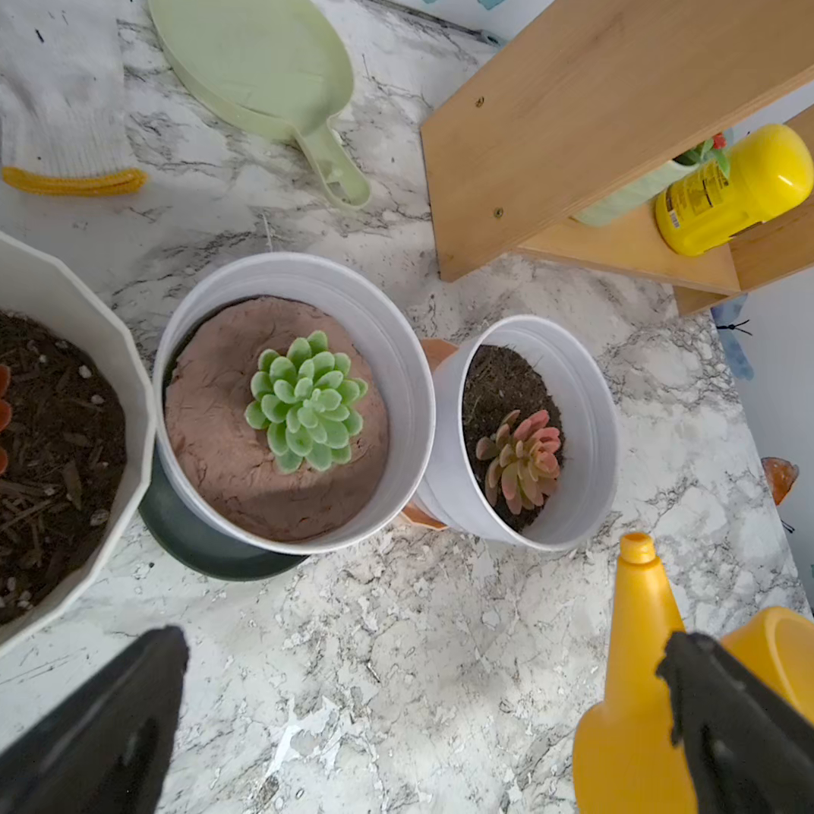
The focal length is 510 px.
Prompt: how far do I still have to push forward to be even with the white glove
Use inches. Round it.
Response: 12 in

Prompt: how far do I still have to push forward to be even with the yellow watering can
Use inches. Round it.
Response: 3 in

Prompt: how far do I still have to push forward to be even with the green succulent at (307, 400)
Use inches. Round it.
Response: 5 in

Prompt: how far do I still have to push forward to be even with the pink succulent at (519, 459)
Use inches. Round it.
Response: 8 in

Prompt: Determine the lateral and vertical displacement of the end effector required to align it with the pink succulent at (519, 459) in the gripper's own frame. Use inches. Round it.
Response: 2 in to the right, 4 in down

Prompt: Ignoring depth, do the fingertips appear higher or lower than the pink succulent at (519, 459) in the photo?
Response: lower

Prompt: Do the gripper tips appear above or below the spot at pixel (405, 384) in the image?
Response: below

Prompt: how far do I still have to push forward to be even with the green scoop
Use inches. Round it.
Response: 16 in

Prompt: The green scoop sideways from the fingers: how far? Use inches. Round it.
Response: 5 in to the left

